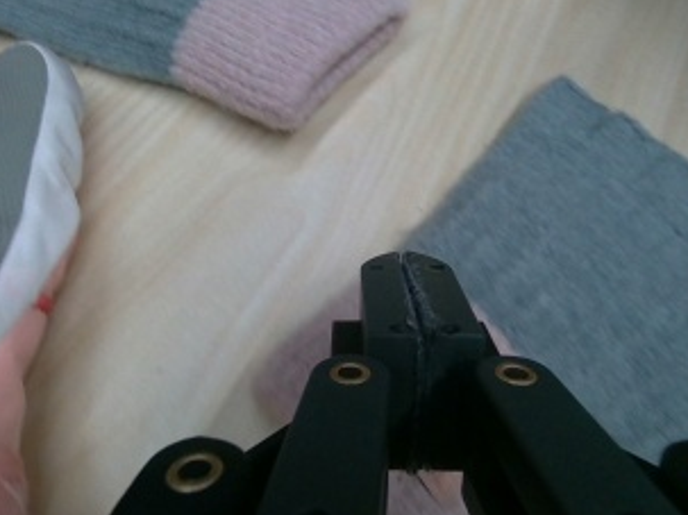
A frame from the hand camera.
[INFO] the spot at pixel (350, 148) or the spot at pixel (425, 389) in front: the spot at pixel (425, 389)
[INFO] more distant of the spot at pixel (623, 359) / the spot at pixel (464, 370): the spot at pixel (623, 359)
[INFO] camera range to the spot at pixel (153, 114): 7.0 in
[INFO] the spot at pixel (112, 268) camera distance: 5.9 in
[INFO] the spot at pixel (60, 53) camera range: 7.3 in
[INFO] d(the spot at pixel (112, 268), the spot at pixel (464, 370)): 4.7 in
